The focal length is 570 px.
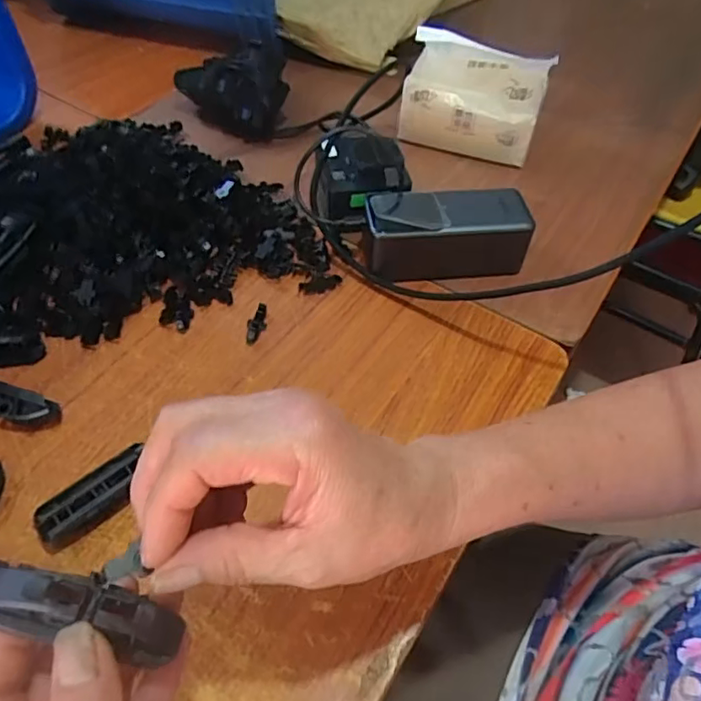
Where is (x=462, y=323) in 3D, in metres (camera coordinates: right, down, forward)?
(0.087, -0.021, 0.436)

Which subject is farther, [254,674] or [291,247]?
[291,247]

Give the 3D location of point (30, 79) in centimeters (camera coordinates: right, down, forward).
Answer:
(-31.4, -26.7, 57.4)

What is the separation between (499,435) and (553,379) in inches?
5.89

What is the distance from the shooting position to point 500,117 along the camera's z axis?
0.540 metres

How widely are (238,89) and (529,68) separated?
27.7cm

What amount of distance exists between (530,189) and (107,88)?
0.502m

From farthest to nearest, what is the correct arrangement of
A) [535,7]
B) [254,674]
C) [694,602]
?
[535,7] > [254,674] > [694,602]

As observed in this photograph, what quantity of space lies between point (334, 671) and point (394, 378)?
0.188m

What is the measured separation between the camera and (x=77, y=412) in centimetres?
38.3

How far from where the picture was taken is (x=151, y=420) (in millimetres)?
380

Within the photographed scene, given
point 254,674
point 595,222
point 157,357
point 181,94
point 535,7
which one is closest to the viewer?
point 254,674

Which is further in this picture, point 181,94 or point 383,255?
point 181,94

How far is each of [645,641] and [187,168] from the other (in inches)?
18.50

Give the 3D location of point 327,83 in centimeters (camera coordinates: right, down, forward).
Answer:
(-2.6, -30.7, 65.8)

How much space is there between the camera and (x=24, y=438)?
37.3cm

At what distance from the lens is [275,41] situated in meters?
0.693

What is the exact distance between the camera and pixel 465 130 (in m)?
0.557

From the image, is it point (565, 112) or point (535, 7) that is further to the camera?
point (535, 7)

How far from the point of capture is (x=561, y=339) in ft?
1.412

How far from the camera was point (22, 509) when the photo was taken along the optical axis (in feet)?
1.123

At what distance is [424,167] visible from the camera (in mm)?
580

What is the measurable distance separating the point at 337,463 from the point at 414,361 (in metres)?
0.214
